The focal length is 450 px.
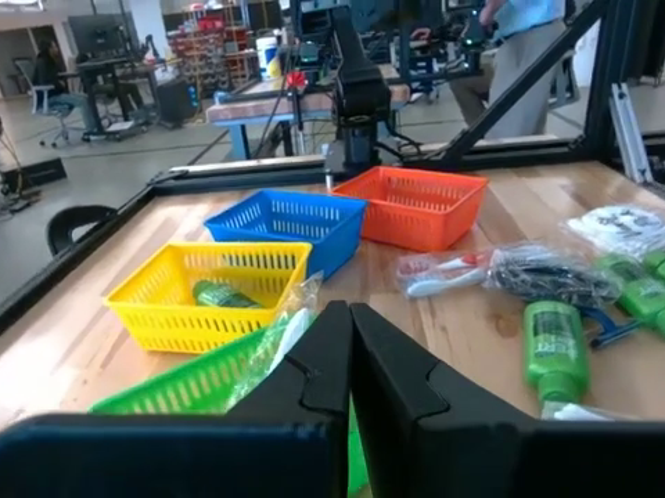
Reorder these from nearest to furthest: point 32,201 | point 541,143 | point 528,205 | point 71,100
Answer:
1. point 528,205
2. point 541,143
3. point 32,201
4. point 71,100

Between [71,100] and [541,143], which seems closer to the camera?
[541,143]

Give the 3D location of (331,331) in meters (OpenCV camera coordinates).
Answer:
(0.000, 0.016, 0.086)

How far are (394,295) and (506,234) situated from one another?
0.174 metres

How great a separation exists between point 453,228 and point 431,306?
0.118m

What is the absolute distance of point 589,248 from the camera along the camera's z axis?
452 mm

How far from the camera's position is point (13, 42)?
376.6 cm

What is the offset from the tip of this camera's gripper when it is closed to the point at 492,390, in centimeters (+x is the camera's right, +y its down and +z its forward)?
(10.4, 7.6, 19.9)

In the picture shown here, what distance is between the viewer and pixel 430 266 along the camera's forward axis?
45.0 cm

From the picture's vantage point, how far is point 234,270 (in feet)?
1.390

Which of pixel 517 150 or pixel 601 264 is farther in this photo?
pixel 517 150

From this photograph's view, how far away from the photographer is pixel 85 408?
32.0cm

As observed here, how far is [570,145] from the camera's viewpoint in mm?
711

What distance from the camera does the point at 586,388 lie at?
11.52 inches

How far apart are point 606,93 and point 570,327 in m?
0.491

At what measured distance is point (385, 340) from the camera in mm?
82

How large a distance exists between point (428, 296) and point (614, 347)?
145 mm

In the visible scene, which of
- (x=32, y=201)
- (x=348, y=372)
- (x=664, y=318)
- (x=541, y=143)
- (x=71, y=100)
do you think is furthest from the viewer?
(x=71, y=100)

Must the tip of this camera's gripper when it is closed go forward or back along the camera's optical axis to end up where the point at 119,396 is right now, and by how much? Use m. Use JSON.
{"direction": "forward", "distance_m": 0.141}

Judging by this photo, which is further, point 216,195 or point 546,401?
point 216,195

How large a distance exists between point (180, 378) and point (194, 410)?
23 mm

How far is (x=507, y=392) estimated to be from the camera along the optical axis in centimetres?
30.6

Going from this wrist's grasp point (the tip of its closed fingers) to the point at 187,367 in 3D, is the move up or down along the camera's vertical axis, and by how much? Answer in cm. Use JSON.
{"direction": "down", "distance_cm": 5.3}

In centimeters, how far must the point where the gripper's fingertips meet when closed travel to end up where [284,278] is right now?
31.0

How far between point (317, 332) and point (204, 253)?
1.181 feet

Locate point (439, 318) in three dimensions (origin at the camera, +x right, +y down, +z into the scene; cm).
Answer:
(9.0, 5.9, 38.4)

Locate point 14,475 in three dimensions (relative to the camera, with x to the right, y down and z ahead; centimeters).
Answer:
(-2.5, 1.8, 3.3)
